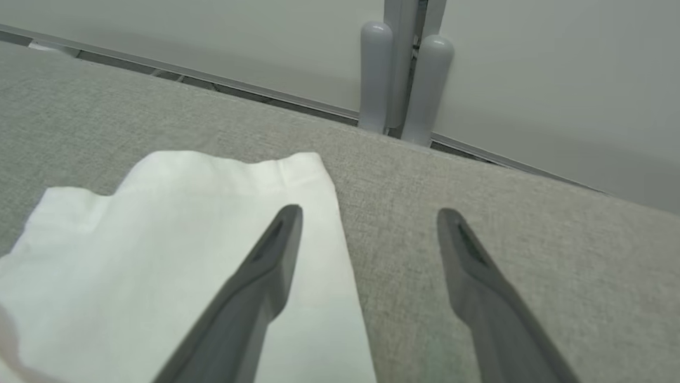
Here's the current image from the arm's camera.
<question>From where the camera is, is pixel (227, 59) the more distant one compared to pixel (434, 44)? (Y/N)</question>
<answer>Y</answer>
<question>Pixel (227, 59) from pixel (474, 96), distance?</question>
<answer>13.2 inches</answer>
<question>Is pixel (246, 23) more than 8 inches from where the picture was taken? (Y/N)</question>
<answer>Y</answer>
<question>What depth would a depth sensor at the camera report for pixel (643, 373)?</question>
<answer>4.7 inches</answer>
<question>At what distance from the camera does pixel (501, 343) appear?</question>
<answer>2.5 inches</answer>
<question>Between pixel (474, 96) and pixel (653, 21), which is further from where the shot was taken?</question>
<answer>pixel (474, 96)</answer>
